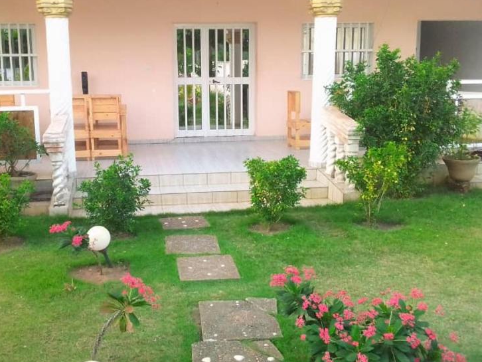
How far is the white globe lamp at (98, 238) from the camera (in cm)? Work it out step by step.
Opposite edges: (98, 225), (98, 251)
Physical size ≈ 24.4 cm
Size in pixels = 251 − 225 = 26 px
Focal length ≈ 550 px
Depth = focal length × physical size / size in pixels = 550 × 24.4 / 26 = 516.2 cm
